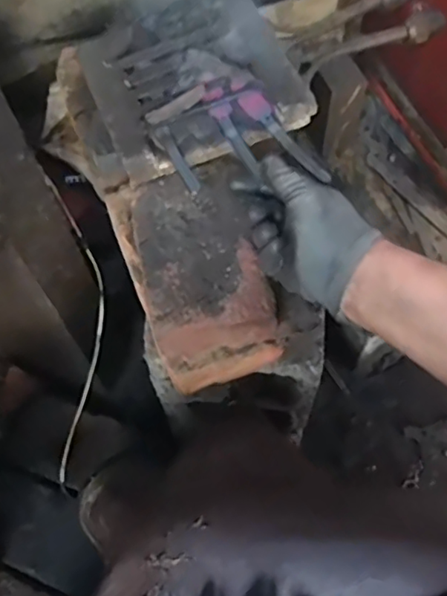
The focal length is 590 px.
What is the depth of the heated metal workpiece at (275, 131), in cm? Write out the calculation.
Edges: (245, 92), (323, 183)
Actual span ≈ 10.5 cm
Apparent span = sqrt((323 - 245)^2 + (183 - 92)^2) = 120 px
Depth = focal length * actual span / apparent span = 590 * 10.5 / 120 = 51.6 cm
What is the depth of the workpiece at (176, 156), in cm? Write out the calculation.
Edges: (158, 127), (199, 190)
Actual span ≈ 6.5 cm
Apparent span = sqrt((199 - 158)^2 + (190 - 127)^2) = 75 px
Depth = focal length * actual span / apparent span = 590 * 6.5 / 75 = 51.1 cm
